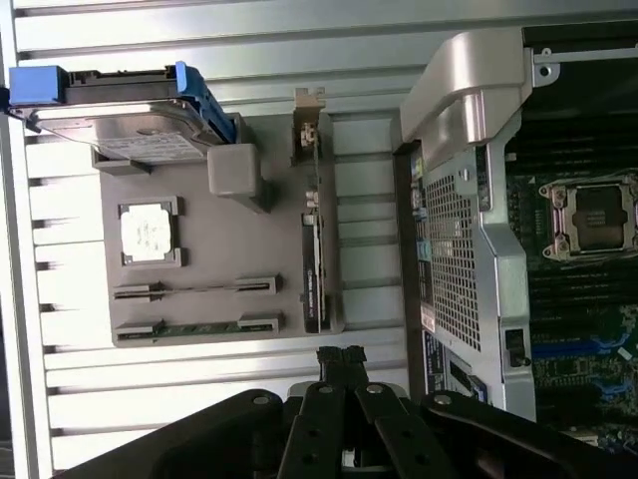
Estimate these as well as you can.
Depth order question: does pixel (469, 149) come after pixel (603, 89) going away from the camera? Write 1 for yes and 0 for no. 0
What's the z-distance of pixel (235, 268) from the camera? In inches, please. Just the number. 14.1
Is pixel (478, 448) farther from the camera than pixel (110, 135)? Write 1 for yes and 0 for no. 0
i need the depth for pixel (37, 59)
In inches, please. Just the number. 14.5
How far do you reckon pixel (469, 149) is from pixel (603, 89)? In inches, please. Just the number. 5.7
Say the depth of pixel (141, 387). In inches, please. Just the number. 14.6
